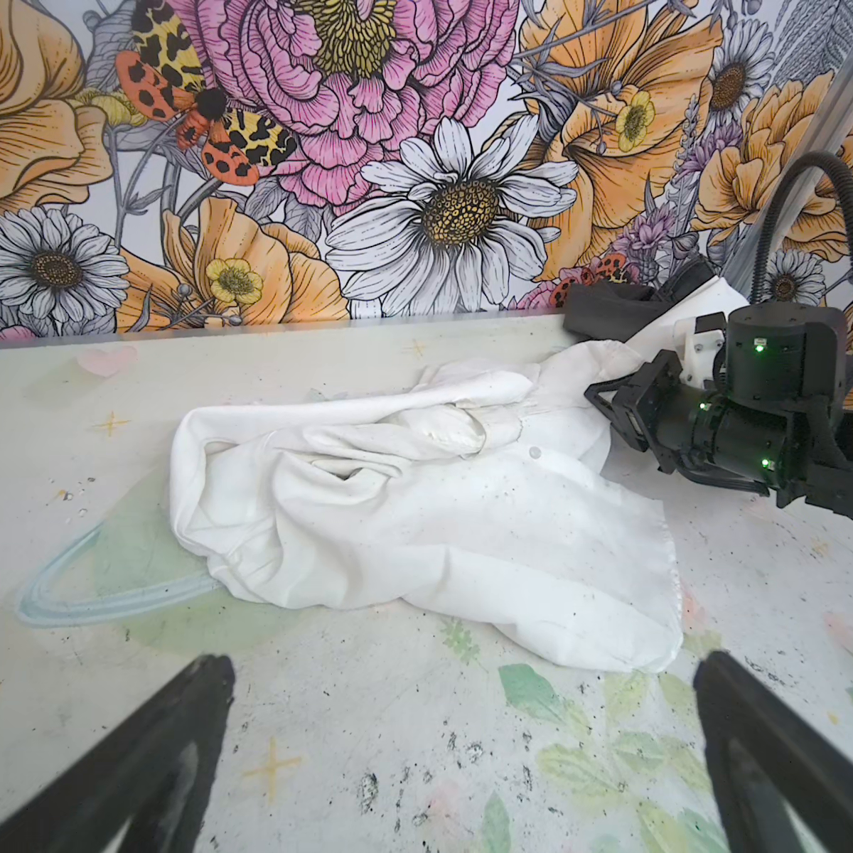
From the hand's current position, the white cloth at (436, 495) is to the left.
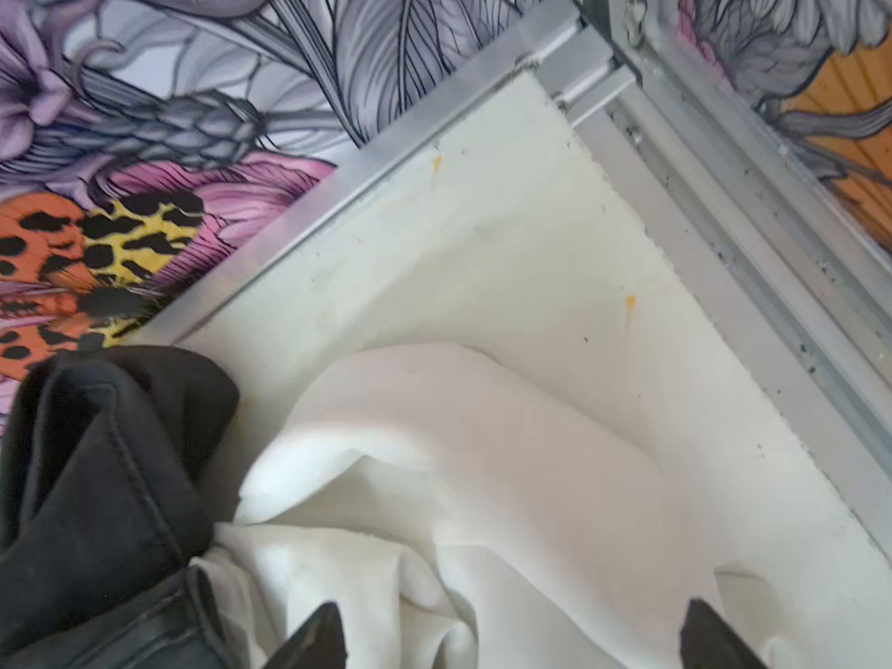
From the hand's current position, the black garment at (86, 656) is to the left.
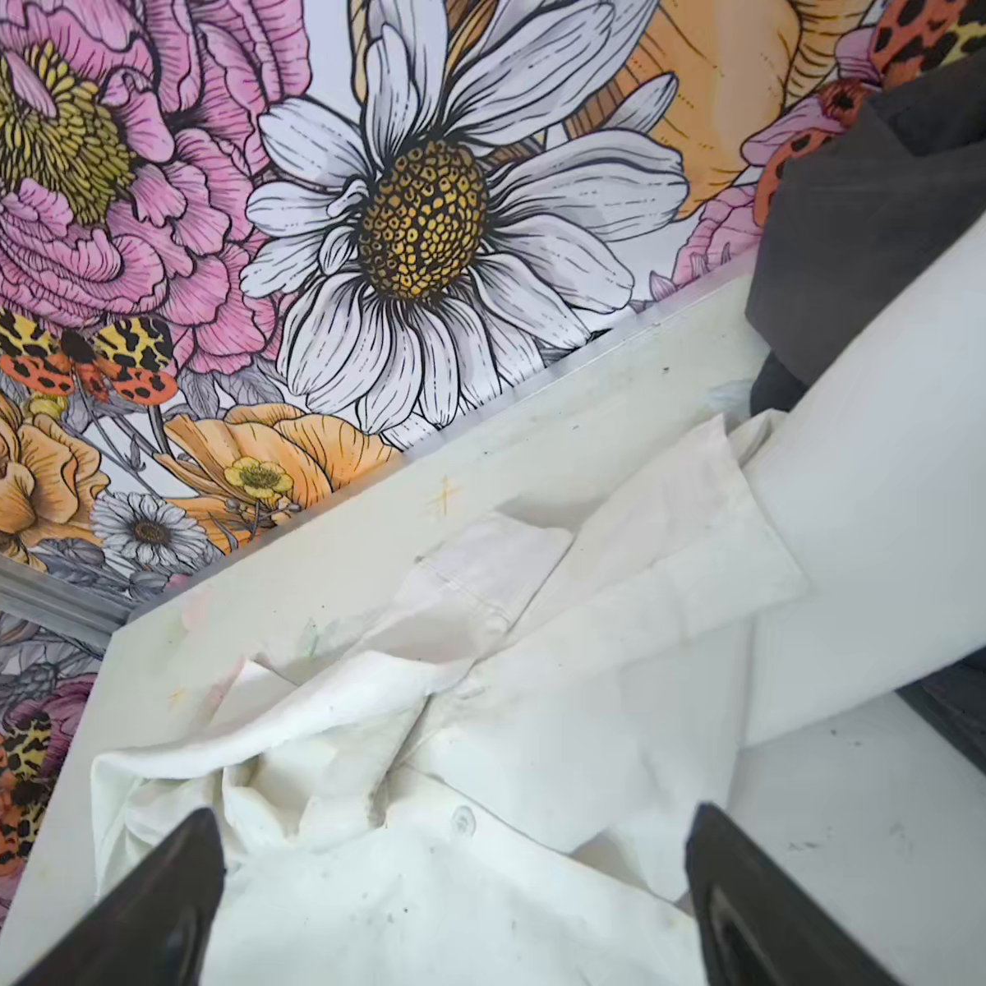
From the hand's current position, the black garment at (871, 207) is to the right.
